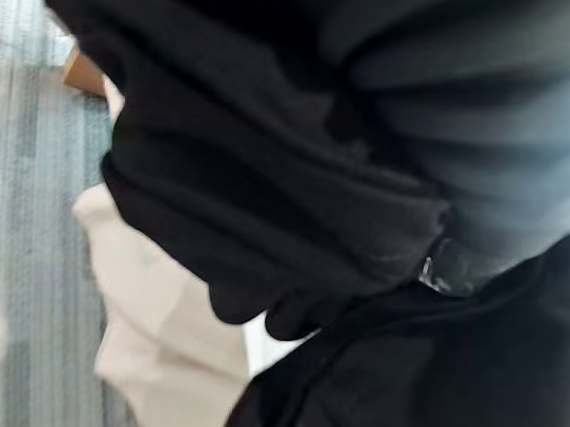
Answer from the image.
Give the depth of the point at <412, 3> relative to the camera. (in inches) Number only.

1.9

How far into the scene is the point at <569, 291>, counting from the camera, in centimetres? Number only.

8.5

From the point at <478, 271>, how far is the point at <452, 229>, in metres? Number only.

0.019

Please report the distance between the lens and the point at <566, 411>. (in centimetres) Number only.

7.5

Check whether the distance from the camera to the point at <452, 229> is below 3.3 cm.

no

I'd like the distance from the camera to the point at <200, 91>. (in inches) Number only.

2.9

